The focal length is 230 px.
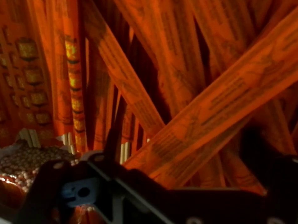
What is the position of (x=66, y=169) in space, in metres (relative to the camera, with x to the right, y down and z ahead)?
(-0.038, 0.027, 0.103)

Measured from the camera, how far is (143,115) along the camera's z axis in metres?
0.182

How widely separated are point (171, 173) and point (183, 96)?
0.054 m

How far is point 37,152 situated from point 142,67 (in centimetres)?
20.9

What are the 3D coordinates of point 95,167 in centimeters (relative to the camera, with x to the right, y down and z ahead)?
(-2.5, 2.6, 10.6)

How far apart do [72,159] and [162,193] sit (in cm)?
22.6

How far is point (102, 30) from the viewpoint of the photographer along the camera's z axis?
156mm

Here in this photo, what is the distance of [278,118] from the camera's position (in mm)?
143

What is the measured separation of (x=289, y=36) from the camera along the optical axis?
10.6cm

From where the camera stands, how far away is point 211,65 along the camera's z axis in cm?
14.2

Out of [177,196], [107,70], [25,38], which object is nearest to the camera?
[177,196]

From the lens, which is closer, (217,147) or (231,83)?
(231,83)

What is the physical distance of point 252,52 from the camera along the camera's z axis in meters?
0.116

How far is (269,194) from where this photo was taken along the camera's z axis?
87mm

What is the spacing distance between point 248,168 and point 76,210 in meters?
0.170

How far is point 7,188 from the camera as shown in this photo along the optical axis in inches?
10.83

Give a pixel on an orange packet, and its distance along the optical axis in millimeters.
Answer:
(234, 87), 124 millimeters

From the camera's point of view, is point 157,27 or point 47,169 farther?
point 157,27
